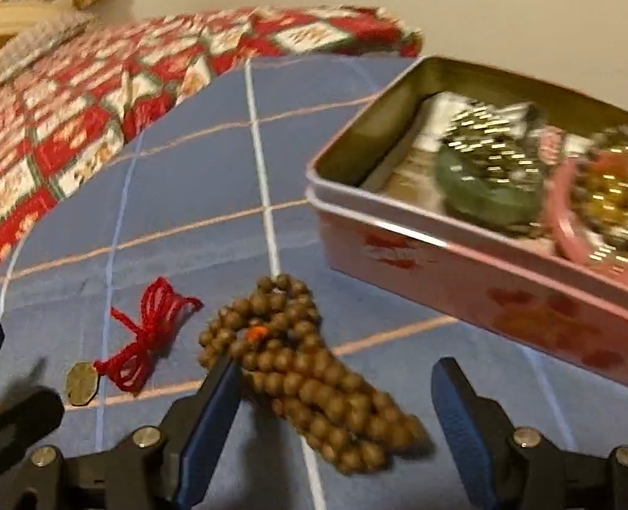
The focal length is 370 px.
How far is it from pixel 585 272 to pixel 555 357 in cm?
4.7

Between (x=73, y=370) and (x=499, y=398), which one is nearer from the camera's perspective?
(x=499, y=398)

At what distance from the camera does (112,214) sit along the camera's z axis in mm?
210

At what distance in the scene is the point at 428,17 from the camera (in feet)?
3.719

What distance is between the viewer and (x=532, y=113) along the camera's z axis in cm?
15.9

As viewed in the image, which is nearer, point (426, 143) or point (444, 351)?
point (444, 351)

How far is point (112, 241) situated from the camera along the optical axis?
19.4 cm

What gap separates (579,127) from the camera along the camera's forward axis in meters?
0.179

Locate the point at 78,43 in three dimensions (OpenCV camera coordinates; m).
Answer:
(-0.877, -0.788, 1.007)

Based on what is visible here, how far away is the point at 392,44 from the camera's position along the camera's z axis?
441 millimetres

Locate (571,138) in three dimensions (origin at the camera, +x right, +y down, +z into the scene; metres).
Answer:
(0.162, -0.076, 0.187)

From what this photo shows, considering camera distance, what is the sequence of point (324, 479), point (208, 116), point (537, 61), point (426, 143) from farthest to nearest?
1. point (537, 61)
2. point (208, 116)
3. point (426, 143)
4. point (324, 479)

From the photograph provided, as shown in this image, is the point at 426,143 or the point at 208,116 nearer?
the point at 426,143

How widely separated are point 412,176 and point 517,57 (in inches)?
48.60

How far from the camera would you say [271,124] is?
0.802 ft

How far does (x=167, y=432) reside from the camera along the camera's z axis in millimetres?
76

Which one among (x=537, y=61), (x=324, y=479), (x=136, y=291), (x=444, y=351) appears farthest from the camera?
(x=537, y=61)

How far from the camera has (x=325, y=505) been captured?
10.2 centimetres

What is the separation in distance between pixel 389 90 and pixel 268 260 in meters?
0.106

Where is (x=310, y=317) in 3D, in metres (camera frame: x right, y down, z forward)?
(-0.001, 0.024, 0.141)

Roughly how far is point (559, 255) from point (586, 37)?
1.198 meters

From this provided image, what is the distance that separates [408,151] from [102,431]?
215mm

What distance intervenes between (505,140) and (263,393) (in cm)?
14.4
